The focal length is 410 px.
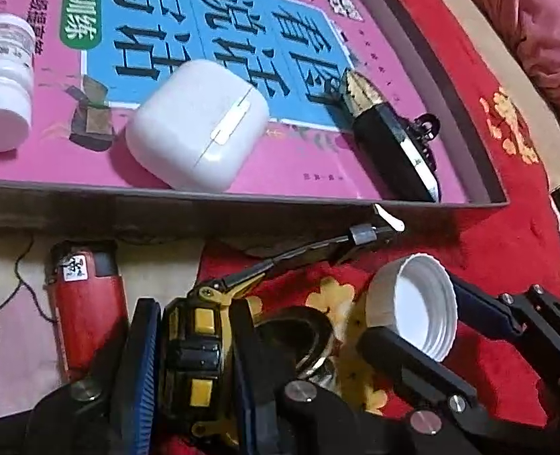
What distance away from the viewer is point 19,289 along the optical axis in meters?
0.109

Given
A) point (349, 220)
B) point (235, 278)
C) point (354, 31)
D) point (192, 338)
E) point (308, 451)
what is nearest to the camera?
point (308, 451)

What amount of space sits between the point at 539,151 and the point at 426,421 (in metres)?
0.517

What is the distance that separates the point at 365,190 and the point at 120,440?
0.167m

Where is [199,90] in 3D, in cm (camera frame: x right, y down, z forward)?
(-2.9, -5.1, 14.6)

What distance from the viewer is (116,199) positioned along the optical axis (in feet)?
0.346

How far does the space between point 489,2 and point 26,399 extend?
0.868 metres

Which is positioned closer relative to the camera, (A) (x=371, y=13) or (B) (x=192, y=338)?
(B) (x=192, y=338)

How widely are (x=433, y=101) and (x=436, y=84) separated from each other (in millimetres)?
13

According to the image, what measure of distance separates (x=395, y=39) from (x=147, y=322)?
288 millimetres

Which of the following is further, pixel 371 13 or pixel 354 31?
pixel 371 13

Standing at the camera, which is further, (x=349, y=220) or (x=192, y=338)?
(x=349, y=220)

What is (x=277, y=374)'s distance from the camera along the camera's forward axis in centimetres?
8.9

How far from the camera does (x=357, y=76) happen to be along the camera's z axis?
209mm

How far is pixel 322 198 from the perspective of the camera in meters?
0.142

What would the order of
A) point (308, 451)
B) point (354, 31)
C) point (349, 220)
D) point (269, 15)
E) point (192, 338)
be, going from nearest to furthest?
point (308, 451)
point (192, 338)
point (349, 220)
point (269, 15)
point (354, 31)

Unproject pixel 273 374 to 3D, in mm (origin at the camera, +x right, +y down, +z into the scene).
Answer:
(0, 33, 89)

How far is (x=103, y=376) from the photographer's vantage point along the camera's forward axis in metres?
0.081

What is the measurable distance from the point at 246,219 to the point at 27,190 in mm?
73

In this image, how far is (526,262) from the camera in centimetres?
29.5

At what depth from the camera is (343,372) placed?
0.164 m

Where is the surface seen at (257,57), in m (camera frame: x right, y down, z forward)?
(-0.009, -0.090, 0.206)

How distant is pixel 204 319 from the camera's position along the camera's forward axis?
103 mm
